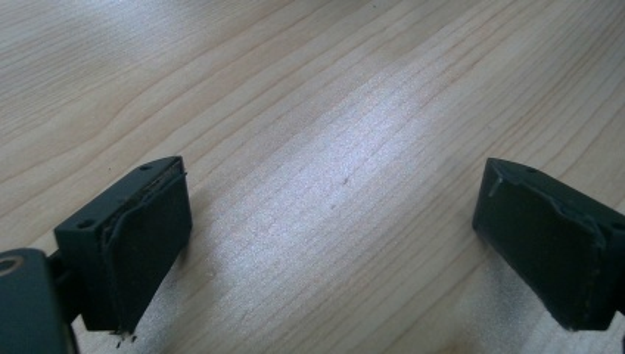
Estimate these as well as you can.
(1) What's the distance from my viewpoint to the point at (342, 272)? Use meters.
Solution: 0.094
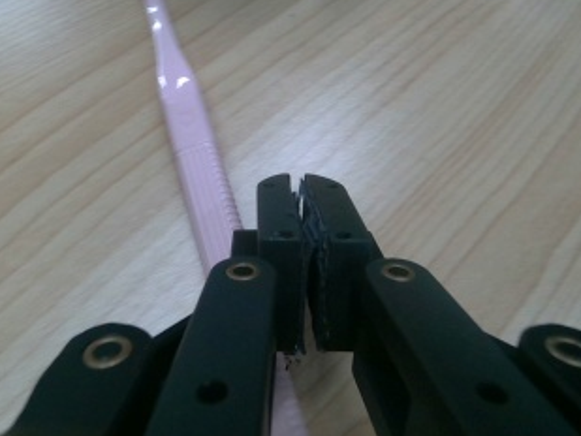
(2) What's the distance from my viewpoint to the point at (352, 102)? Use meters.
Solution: 0.136
